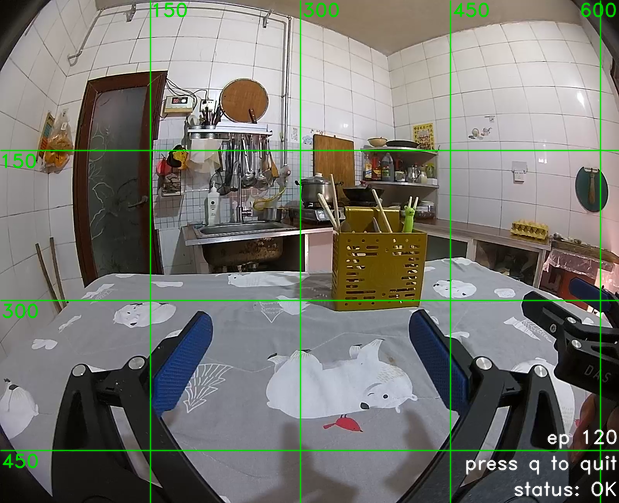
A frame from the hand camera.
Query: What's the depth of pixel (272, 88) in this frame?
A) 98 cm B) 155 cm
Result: B
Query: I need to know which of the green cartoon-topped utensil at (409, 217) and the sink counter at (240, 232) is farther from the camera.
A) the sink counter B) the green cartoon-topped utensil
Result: A
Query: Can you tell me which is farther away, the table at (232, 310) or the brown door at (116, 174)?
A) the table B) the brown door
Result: B
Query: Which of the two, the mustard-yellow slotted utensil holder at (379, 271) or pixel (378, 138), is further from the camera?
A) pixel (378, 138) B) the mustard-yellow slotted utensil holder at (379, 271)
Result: A
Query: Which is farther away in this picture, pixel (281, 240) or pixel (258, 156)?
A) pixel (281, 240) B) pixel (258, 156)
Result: B
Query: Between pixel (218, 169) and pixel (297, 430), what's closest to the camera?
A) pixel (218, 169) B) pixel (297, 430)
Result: B
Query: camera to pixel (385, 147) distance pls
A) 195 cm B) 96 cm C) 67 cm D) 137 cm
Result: A
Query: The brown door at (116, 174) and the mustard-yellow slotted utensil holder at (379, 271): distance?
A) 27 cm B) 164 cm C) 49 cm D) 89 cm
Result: B
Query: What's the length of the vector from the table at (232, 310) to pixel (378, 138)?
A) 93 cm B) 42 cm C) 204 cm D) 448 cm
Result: C
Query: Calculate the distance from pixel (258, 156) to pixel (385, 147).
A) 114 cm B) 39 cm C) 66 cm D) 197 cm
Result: A
